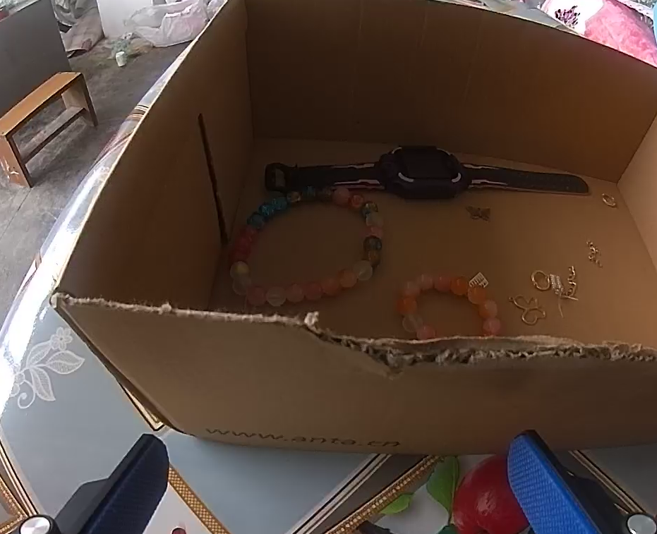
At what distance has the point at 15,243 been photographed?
0.861 metres

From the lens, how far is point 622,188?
0.295 m

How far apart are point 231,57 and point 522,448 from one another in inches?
8.87

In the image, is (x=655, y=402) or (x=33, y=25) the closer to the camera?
(x=655, y=402)

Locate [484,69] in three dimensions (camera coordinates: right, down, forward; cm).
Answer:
(9.8, -13.0, 24.7)

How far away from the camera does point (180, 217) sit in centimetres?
16.5

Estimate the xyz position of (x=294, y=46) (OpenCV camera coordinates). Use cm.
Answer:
(-2.1, -13.9, 24.6)

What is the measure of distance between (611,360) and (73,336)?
0.768ft

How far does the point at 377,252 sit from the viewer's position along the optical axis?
23.2 centimetres

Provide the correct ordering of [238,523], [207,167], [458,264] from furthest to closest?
[458,264], [207,167], [238,523]

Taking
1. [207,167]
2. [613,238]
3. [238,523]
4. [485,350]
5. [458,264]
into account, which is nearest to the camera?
[485,350]

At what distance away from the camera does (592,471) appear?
0.167 meters

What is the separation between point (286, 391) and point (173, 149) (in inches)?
3.88

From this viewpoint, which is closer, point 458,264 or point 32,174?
point 458,264

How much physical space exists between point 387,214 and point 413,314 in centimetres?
7.3

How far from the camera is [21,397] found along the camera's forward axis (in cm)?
17.7

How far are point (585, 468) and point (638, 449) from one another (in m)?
0.040

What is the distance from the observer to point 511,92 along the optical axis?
0.257 meters

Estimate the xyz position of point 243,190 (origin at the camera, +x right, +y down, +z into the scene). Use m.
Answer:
(-0.053, -0.048, 0.264)

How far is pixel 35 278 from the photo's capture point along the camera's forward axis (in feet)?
0.740

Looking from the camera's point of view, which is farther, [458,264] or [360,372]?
[458,264]

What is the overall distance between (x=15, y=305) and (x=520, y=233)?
0.322m

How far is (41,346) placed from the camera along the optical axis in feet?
0.640
